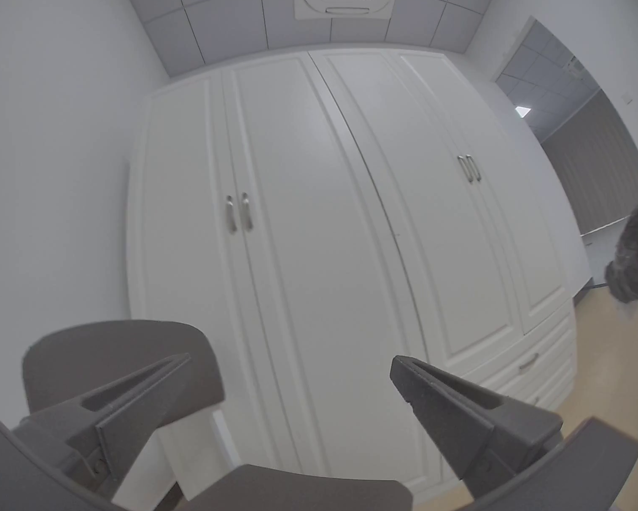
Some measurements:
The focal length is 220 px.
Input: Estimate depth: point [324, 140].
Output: 648 mm.
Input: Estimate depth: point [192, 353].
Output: 391 mm.
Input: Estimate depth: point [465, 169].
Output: 677 mm.
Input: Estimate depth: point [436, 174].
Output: 659 mm.
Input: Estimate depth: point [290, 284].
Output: 548 mm.
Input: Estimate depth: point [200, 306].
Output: 515 mm.
